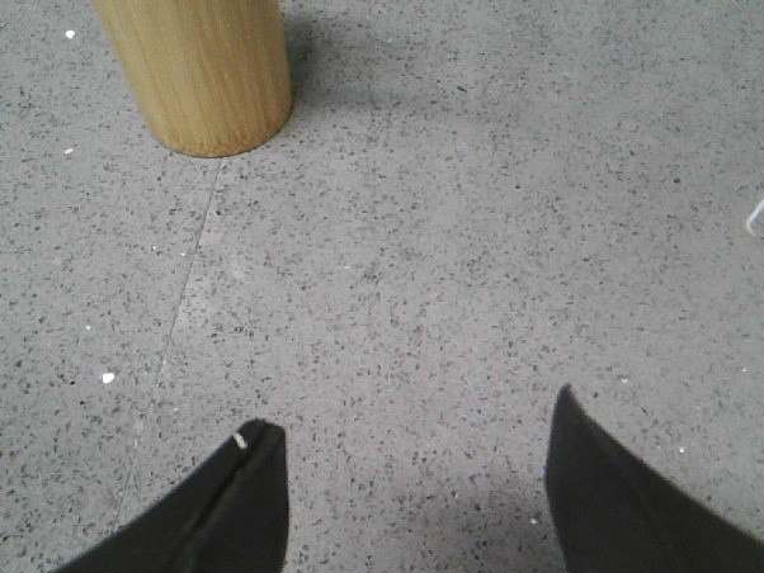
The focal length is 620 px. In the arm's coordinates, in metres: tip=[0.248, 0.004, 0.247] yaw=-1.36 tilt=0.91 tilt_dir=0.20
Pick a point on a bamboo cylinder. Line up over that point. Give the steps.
Bamboo cylinder: pixel (204, 62)
Where the gripper would land: (416, 570)
Gap right in the image: about -0.088 m
Gap up in the image: about 0.197 m
Image right, in the arm's axes = (cos(yaw), sin(yaw)) = (cos(-1.36), sin(-1.36)) = (0.209, -0.978)
Image up, in the arm's axes = (-sin(yaw), cos(yaw)) = (0.978, 0.209)
Move = gap right * image right + gap up * image up = -0.088 * (0.209, -0.978) + 0.197 * (0.978, 0.209) = (0.174, 0.127) m
Goal = tip + move = (0.248, 0.004) + (0.174, 0.127) = (0.422, 0.131) m
Length of the move = sqrt(0.174^2 + 0.127^2) = 0.215 m
Already lined up (within 0.02 m)? 0.215 >= 0.02, so no
